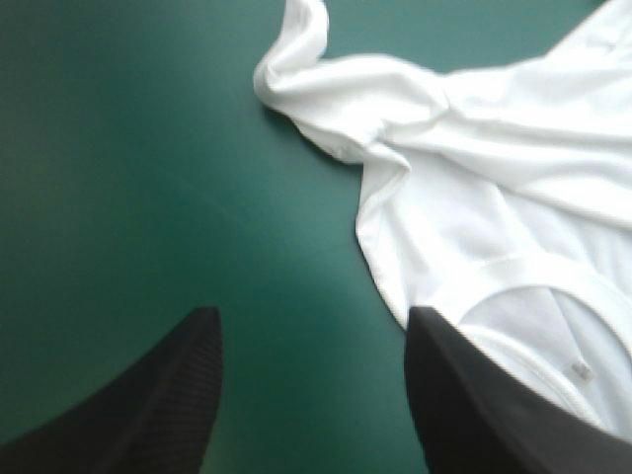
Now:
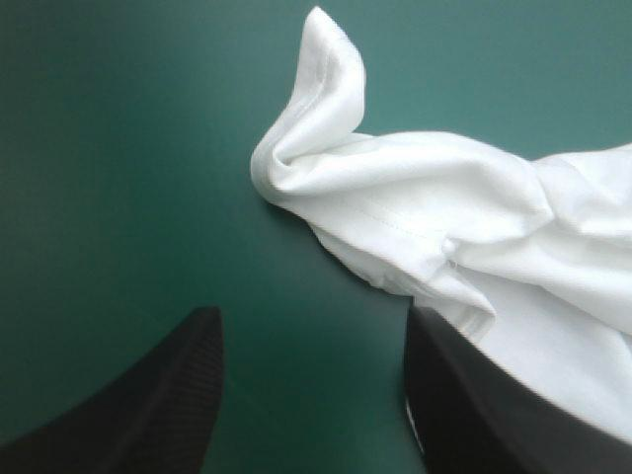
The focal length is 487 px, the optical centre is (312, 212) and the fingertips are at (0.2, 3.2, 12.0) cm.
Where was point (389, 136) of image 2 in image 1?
[343, 57]
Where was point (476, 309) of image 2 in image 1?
[399, 167]
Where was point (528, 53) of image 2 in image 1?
out of view
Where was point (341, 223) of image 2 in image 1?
[313, 116]
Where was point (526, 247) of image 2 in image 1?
[432, 129]
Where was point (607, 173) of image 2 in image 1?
[485, 80]
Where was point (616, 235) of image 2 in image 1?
[491, 119]
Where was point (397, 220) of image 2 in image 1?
[349, 112]
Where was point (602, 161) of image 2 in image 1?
[484, 73]
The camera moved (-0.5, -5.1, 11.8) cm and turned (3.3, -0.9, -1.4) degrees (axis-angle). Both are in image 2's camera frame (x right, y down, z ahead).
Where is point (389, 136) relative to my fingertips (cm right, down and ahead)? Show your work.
In image 1: (343, 57)
Lens distortion: small
Corrected for the turn = (343, 57) rotated by (-3.3, 0.9, 1.4) degrees = (354, 88)
Parallax in y = 88 - 136 = -48 px
Pixels from centre = 88 - 212 = -124 px
Depth = (focal length · move down - pixels from centre · move ahead) / parallax = (487 · (-5.1) - (-124) · 11.8) / (-48) = (-2483.7 - (-1463.2)) / (-48) = -1020.5 / (-48) = 21.3 cm
Right of the camera = (x - centre x) · depth / focal length = (389 - 312) · 21.3 / 487 = 3.4 cm
Down from the camera = (y - centre y) · depth / focal length = (136 - 212) · 21.3 / 487 = -3.3 cm
Offset = (right, down, depth) - fingertips = (3.4, -3.3, 21.3) - (0.2, 3.2, 12.0) = (3.2, -6.5, 9.3) cm
Is that point where the fingertips would close? no
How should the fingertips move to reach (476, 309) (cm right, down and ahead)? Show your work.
In image 1: (399, 167)
Lens distortion: small
Corrected for the turn = (399, 167) rotated by (-3.3, 0.9, 1.4) degrees = (407, 197)
Parallax in y = 197 - 309 = -112 px
Pixels from centre = 197 - 212 = -15 px
Depth = (focal length · move down - pixels from centre · move ahead) / parallax = (487 · (-5.1) - (-15) · 11.8) / (-112) = (-2483.7 - (-177)) / (-112) = -2306.7 / (-112) = 20.6 cm
Right of the camera = (x - centre x) · depth / focal length = (476 - 312) · 20.6 / 487 = 6.9 cm
Down from the camera = (y - centre y) · depth / focal length = (309 - 212) · 20.6 / 487 = 4.1 cm
Offset = (right, down, depth) - fingertips = (6.9, 4.1, 20.6) - (0.2, 3.2, 12.0) = (6.7, 0.9, 8.6) cm
Is that point where the fingertips would close? no
